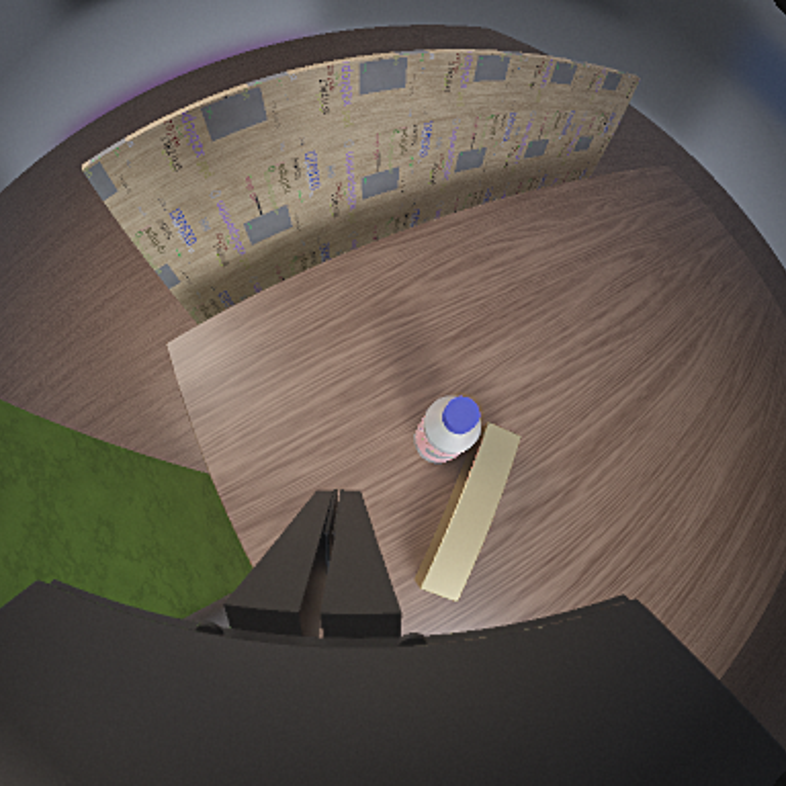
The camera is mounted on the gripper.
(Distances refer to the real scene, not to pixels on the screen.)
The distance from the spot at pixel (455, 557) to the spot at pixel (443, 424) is 130 mm.
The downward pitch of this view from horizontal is 71°.
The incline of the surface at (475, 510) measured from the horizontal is 0°.
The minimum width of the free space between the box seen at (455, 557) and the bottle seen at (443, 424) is 10 mm.
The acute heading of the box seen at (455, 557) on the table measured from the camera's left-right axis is 67°.
